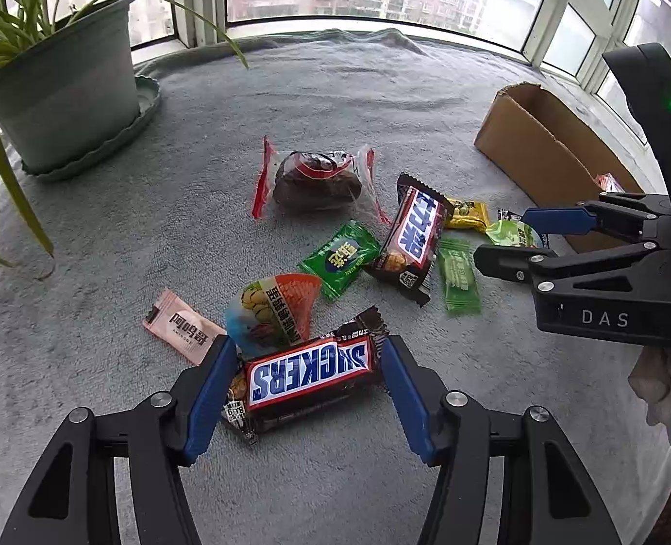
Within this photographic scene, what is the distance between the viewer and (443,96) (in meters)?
0.29

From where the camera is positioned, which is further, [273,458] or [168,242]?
[168,242]

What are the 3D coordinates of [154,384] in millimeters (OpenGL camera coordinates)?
(-81, -52, -111)

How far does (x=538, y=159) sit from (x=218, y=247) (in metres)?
0.25

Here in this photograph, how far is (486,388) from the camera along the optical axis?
0.447 ft

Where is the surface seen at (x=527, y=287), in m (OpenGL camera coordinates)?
(0.131, -0.011, -0.173)

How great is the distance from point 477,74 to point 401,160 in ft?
1.16

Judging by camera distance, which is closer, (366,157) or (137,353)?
(137,353)

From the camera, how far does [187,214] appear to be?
0.16 m

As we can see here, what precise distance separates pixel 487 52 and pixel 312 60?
1.671 feet

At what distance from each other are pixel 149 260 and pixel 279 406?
10.3 cm

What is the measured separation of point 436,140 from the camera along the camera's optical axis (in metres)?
0.23

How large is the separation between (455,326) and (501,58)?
2.409ft

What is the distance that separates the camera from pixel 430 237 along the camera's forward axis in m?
0.15

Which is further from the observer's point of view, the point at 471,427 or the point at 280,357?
the point at 280,357

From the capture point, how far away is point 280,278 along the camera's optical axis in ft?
0.41

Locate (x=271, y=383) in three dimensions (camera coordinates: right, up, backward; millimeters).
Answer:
(-24, -43, -107)

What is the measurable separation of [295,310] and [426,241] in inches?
2.96

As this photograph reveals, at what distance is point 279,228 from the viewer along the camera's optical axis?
16.1 cm

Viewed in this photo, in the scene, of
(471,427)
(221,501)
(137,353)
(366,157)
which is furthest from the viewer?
(366,157)

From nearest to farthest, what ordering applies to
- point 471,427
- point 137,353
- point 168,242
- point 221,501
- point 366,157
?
point 471,427, point 221,501, point 137,353, point 168,242, point 366,157

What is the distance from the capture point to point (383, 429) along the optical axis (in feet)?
0.40

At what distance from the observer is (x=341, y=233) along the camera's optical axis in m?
0.16
